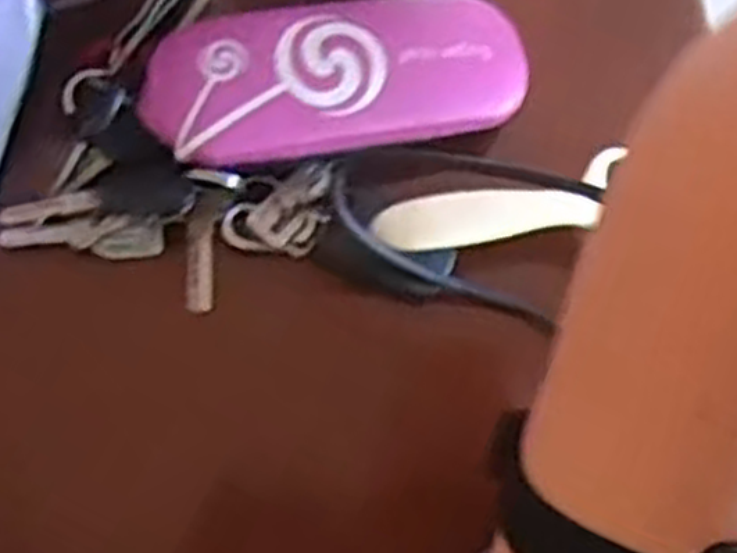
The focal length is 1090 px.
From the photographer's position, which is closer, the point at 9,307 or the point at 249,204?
the point at 249,204

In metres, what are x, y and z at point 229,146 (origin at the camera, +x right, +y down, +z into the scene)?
(-0.055, -0.052, 0.435)

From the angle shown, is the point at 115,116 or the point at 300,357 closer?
the point at 115,116

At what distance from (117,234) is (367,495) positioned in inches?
10.69

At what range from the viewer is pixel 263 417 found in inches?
25.37

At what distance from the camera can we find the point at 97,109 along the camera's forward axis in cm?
44.0

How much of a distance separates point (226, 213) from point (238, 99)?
0.049m

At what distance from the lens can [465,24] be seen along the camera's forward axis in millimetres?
463

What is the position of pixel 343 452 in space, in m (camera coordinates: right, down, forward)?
(-0.015, 0.105, 0.651)

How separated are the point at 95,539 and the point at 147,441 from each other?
60 mm

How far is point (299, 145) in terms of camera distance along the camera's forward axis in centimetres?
43.9

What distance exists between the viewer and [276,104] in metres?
0.434

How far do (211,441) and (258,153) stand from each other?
25.3 cm

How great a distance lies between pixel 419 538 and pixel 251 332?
0.161 metres

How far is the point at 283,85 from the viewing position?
0.433 metres

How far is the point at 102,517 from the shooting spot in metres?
0.614

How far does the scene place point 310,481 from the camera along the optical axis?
644mm

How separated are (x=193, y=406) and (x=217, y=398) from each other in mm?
14

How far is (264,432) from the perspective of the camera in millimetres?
644

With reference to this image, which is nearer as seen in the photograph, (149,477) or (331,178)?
(331,178)

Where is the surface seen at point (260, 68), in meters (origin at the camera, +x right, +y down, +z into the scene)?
(-0.043, -0.083, 0.434)
